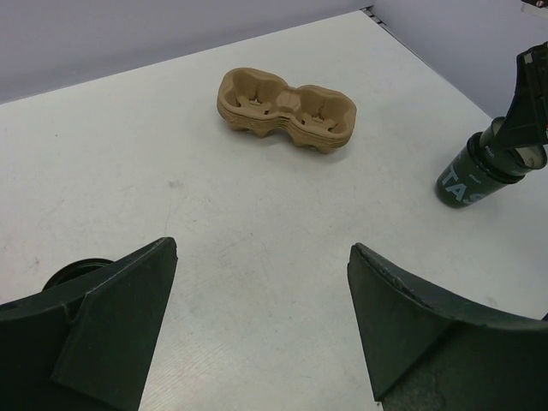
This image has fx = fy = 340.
(1) Estimate the distance from the camera to the spot at pixel <110, 191>.
Options: 46.3 cm | 23.9 cm
Solution: 46.3 cm
(2) how much farther is the spot at pixel <472, 92> compared to the spot at pixel <519, 293>
Options: 16.5 cm | 26.7 cm
Solution: 26.7 cm
(3) How far from the camera would you say the spot at pixel <239, 319> is?
Options: 40.3 cm | 70.6 cm
Solution: 40.3 cm
(4) Depth estimate for the spot at pixel <223, 177>, please.
Options: 160.8 cm | 50.3 cm | 89.9 cm | 287.7 cm
Solution: 50.3 cm
